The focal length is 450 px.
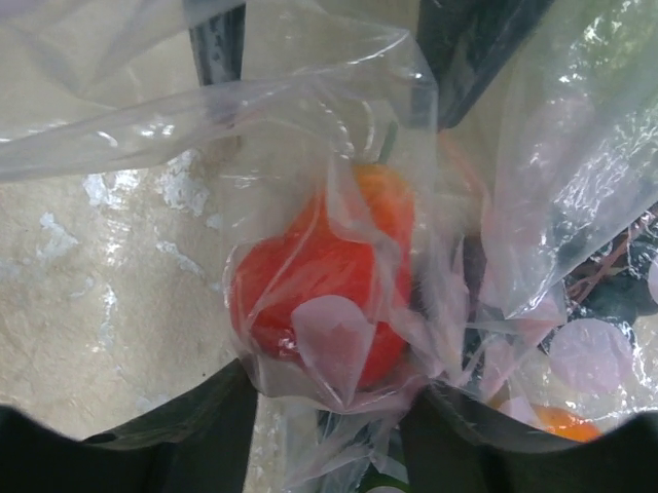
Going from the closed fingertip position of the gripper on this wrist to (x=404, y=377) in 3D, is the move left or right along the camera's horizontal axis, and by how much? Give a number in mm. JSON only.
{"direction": "right", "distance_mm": 22}

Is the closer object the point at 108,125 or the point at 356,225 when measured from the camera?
the point at 356,225

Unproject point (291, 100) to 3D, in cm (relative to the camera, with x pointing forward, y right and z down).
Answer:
(16.9, -1.4, -5.5)

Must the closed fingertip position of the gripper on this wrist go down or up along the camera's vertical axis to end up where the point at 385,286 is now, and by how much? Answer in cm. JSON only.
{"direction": "up", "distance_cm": 2.7}

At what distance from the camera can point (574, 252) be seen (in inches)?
5.73

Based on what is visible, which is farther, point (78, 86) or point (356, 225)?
point (78, 86)

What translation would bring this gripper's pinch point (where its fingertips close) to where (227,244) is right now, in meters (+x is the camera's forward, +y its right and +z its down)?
(0.031, -0.039, -0.038)

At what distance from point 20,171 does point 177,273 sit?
68 millimetres

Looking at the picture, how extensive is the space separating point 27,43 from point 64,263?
8.0 cm

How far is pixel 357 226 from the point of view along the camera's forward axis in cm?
12.2

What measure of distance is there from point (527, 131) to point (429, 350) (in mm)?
82

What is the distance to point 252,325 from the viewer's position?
0.12 metres

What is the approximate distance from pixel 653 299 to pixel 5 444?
18.4 centimetres

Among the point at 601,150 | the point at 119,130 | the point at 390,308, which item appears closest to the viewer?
the point at 390,308

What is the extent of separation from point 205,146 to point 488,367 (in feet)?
0.43

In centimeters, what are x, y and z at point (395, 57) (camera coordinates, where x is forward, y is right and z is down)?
(16.8, 2.5, -7.1)

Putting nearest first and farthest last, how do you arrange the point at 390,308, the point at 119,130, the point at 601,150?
the point at 390,308
the point at 601,150
the point at 119,130

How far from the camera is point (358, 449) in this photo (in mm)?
137

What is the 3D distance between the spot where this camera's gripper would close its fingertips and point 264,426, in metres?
0.06

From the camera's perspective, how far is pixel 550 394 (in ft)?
0.51

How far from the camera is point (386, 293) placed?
120 mm

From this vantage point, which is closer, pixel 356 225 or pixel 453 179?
pixel 356 225

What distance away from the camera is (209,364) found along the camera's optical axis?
7.11 inches

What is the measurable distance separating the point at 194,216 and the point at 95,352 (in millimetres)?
67

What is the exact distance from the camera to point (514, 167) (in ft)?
0.49

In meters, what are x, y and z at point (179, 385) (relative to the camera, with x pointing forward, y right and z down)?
(0.180, -0.061, 0.056)

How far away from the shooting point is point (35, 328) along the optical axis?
0.562ft
